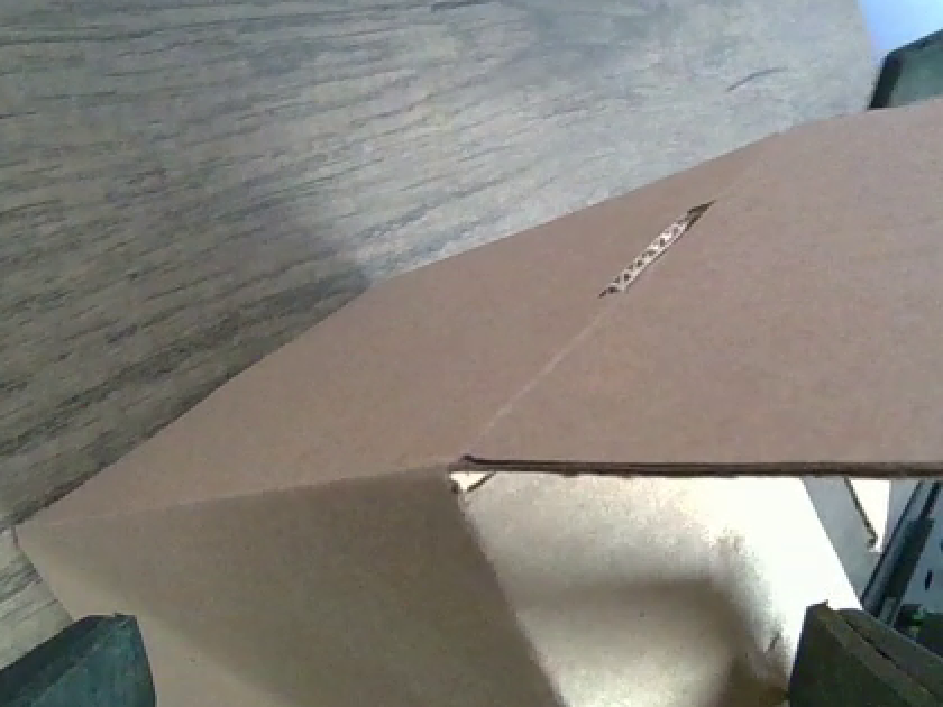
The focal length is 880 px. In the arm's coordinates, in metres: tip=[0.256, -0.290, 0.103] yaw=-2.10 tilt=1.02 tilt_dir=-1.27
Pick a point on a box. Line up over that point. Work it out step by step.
Box: at (470, 571)
Going straight down, the gripper lands at: (472, 664)
Offset right in the picture ≈ -0.018 m
Offset up in the picture ≈ 0.010 m
Picture right, in the arm's axes = (cos(yaw), sin(yaw)) = (cos(-2.10), sin(-2.10)) = (-0.505, -0.863)
Picture up, in the arm's axes = (-sin(yaw), cos(yaw)) = (0.863, -0.505)
Move = offset right * picture right + offset up * picture up = -0.018 * (-0.505, -0.863) + 0.010 * (0.863, -0.505) = (0.018, 0.010) m
New position = tip + move = (0.256, -0.290) + (0.018, 0.010) = (0.274, -0.280) m
Distance to move = sqrt(0.018^2 + 0.010^2) = 0.021 m
Lined up before moving (within 0.02 m)? 0.021 >= 0.02, so no
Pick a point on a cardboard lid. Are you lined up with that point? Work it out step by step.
Cardboard lid: at (930, 286)
Going straight down, the gripper lands at: (472, 664)
Offset right in the picture ≈ 0.000 m
Offset up in the picture ≈ 0.032 m
Picture right, in the arm's axes = (cos(yaw), sin(yaw)) = (cos(-2.10), sin(-2.10)) = (-0.505, -0.863)
Picture up, in the arm's axes = (-sin(yaw), cos(yaw)) = (0.863, -0.505)
Move = offset right * picture right + offset up * picture up = 0.000 * (-0.505, -0.863) + 0.032 * (0.863, -0.505) = (0.028, -0.016) m
New position = tip + move = (0.256, -0.290) + (0.028, -0.016) = (0.284, -0.306) m
Distance to move = sqrt(0.028^2 + (-0.016)^2) = 0.032 m
Lined up (within 0.02 m)? 0.032 >= 0.02, so no
